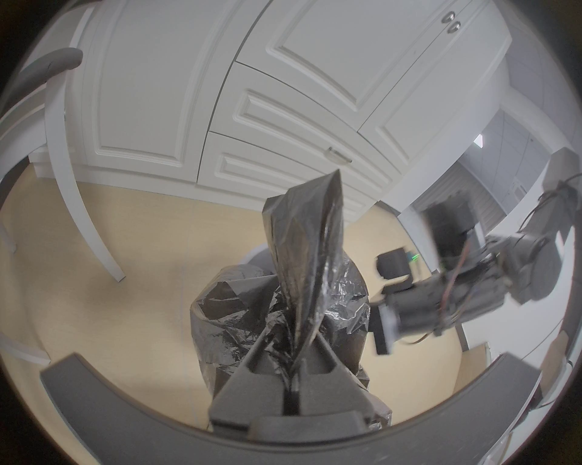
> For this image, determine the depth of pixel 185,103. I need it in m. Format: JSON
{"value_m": 0.257}
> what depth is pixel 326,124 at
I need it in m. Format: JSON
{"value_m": 0.391}
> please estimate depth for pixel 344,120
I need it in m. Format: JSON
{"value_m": 0.389}
